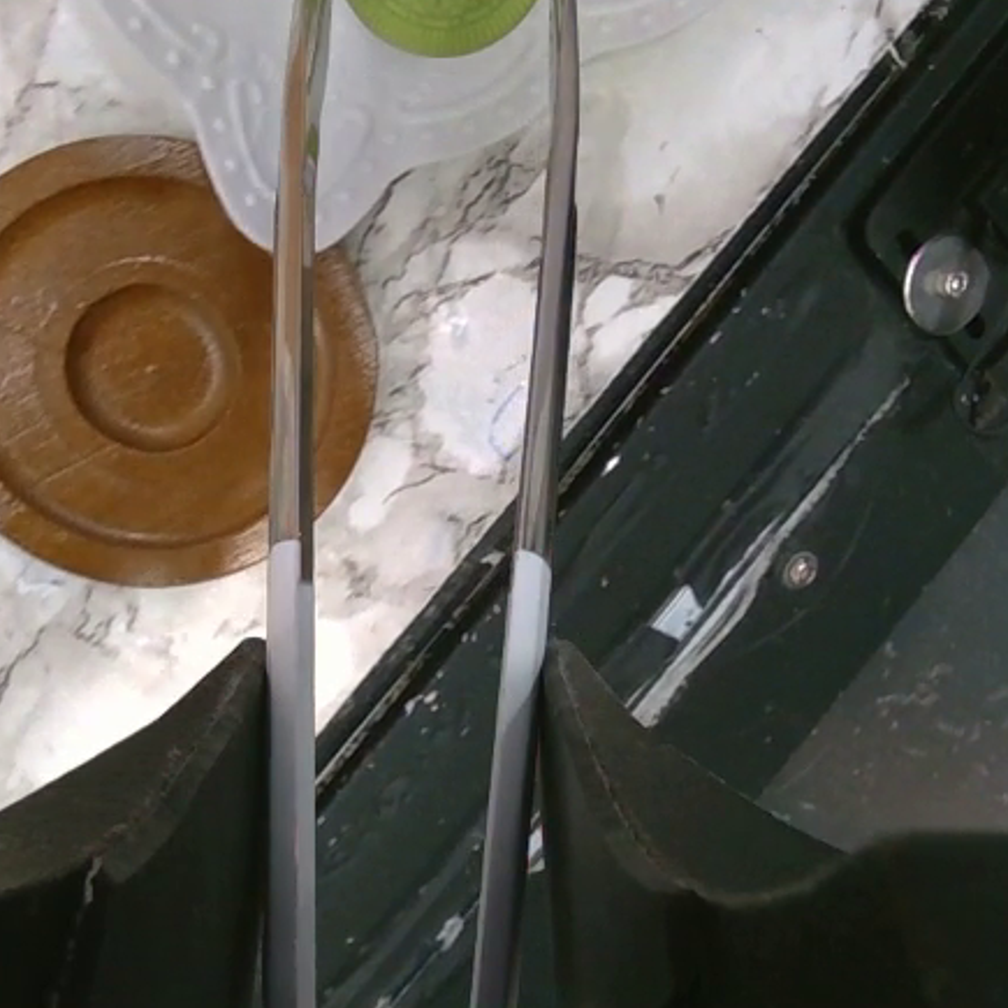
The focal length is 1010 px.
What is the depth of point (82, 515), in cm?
24.9
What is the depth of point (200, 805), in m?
0.09
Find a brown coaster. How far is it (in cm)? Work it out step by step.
Pixel: (89, 334)
Endpoints: (85, 574), (95, 139)
Size in pixels = √((95 − 85)² + (574 − 139)²) = 435 px
Actual size ≈ 10.4 cm
Distance = focal length × actual size / size in pixels = 1010 × 10.4 / 435 = 24.1 cm
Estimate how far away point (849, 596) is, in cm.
32.9
